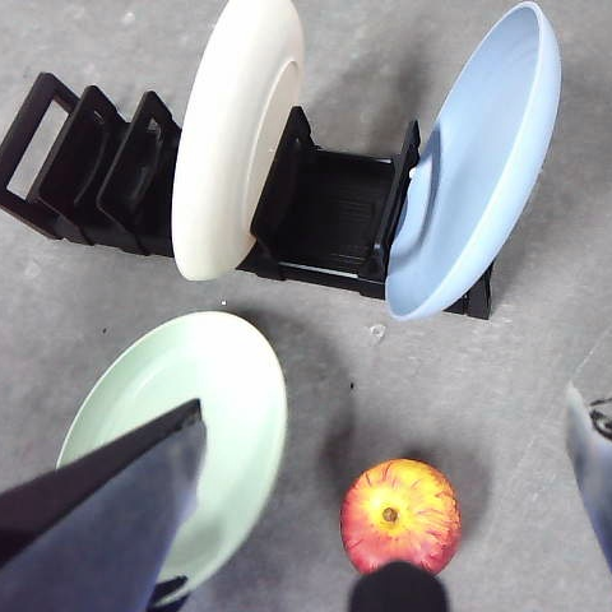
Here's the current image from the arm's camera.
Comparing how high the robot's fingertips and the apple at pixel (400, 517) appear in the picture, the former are higher.
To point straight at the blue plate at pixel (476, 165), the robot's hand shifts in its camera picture up.
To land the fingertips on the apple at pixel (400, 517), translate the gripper 0.01 m to the right, 0.16 m down and 0.14 m forward.
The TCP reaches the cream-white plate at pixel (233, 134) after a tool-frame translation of 0.08 m to the left, 0.05 m up and 0.20 m forward.
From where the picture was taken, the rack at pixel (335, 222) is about 0.46 m away.
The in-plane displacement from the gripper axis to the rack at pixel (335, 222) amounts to 0.04 m to the left and 0.03 m down.
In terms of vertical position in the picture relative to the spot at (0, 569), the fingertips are further up.
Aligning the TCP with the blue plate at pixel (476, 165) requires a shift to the right.
